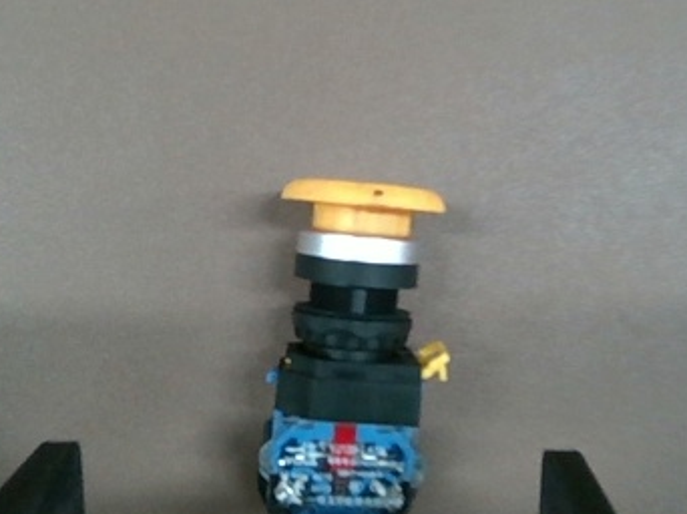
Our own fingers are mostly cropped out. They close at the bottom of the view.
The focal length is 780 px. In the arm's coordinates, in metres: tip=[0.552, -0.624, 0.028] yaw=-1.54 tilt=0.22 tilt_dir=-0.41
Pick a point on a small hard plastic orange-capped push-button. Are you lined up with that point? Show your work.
Small hard plastic orange-capped push-button: at (350, 362)
Where the gripper would land: (313, 493)
Gap right in the picture ≈ 0.008 m
Gap up in the picture ≈ 0.028 m
Picture right, in the arm's axes = (cos(yaw), sin(yaw)) = (cos(-1.54), sin(-1.54)) = (0.031, -1.000)
Picture up, in the arm's axes = (-sin(yaw), cos(yaw)) = (1.000, 0.031)
Move = gap right * picture right + gap up * picture up = 0.008 * (0.031, -1.000) + 0.028 * (1.000, 0.031) = (0.028, -0.007) m
Target = tip + move = (0.552, -0.624) + (0.028, -0.007) = (0.580, -0.631) m
Distance to move = sqrt(0.028^2 + (-0.007)^2) = 0.029 m
Lined up (within 0.02 m)? 0.029 >= 0.02, so no
